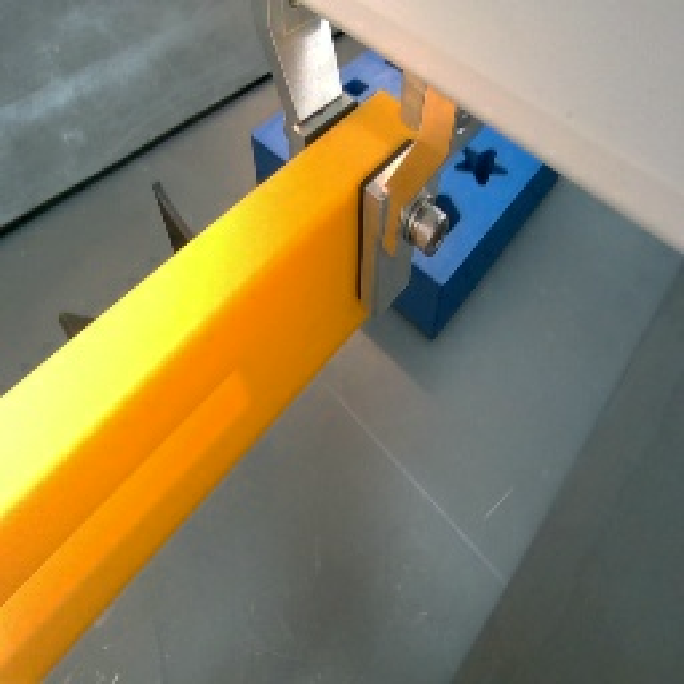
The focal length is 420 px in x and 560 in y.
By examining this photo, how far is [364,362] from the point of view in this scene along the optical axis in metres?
0.338

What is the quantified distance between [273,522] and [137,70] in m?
0.427

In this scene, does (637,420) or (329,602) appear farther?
(637,420)

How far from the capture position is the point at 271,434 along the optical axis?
1.015ft

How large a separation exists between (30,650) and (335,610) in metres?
0.177

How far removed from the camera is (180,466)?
12.3 centimetres

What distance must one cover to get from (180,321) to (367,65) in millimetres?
436

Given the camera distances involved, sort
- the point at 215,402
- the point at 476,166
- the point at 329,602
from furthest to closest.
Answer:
the point at 476,166 > the point at 329,602 > the point at 215,402

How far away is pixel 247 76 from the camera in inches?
21.21

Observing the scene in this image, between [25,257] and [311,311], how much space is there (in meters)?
0.409

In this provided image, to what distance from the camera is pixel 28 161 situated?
42.9 cm

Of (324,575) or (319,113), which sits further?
(324,575)

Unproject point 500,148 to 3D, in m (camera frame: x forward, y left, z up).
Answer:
(0.385, -0.155, 0.135)

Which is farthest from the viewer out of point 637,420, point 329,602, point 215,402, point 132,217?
point 132,217

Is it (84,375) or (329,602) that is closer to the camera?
(84,375)

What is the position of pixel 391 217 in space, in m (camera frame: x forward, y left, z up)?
(0.124, -0.017, 0.028)

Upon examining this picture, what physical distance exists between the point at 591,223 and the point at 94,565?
454mm

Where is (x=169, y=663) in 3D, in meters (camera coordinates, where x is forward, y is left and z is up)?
(0.241, 0.096, -0.141)

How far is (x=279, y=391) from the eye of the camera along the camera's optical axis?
14.0 centimetres

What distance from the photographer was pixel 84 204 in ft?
1.456

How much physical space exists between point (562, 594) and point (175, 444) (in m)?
0.211

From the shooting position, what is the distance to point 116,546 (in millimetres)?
115

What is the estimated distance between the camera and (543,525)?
262mm
